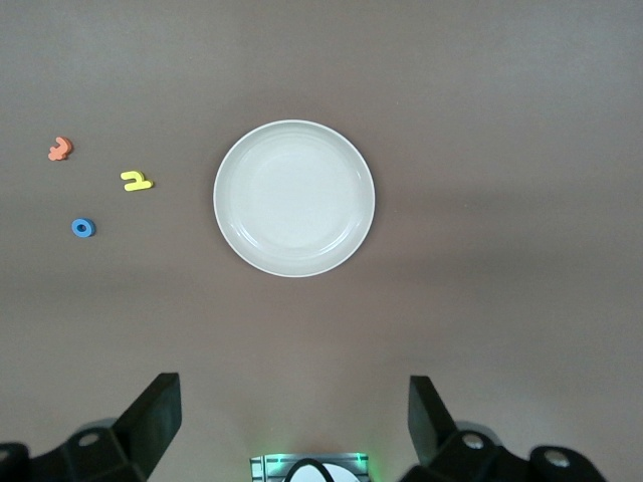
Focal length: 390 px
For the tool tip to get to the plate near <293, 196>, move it 24mm left, 79mm up and 345mm forward.
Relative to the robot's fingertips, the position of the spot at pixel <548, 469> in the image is lower.
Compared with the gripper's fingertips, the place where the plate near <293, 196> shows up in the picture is higher.
